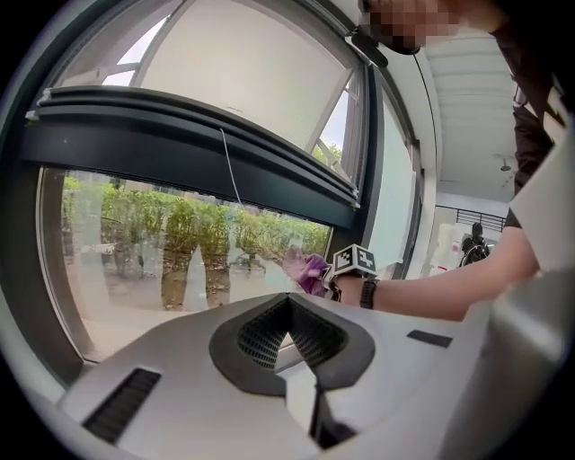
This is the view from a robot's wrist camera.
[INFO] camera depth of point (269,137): 186 mm
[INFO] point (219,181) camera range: 176 mm
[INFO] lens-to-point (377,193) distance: 382 mm
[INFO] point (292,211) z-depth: 262 mm
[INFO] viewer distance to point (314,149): 567 mm
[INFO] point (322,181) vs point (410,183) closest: point (322,181)
